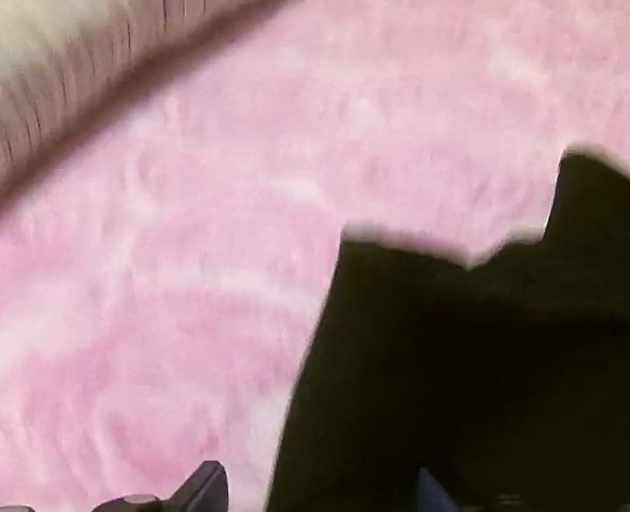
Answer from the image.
### Compute the norm of the vector from the spot at pixel (264, 489) to the spot at pixel (607, 133). (Unit: centimeters)
approx 30.0 cm

### How far is it from the spot at pixel (468, 205) over to the spot at pixel (184, 215) (centimeters)?
~13.6 cm

### I'd like the distance from the camera to the spot at pixel (607, 133). (Unit: centimeters)
I'd say 33.4 cm.

### From where the camera is, is the spot at pixel (220, 113) the more distant one compared to the spot at pixel (305, 6)? (yes/no)
no

### Depth to the spot at pixel (468, 205), please. (Unit: centimeters)
Close to 27.7 cm.

### If you measured straight from the spot at pixel (36, 414) to the spot at pixel (220, 113) with a ruler, what would you get (centimeters)?
roughly 21.4 cm

